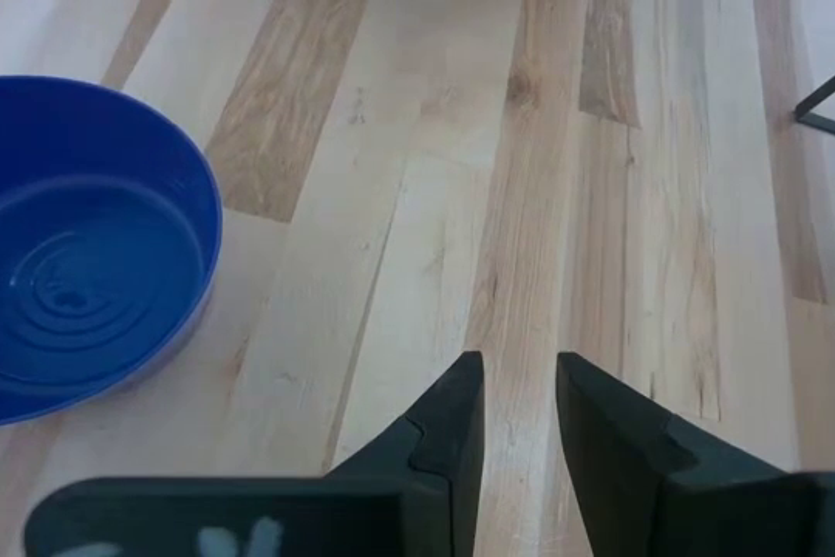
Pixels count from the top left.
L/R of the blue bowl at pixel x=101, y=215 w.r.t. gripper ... left
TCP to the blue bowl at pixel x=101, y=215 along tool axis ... 101 millimetres
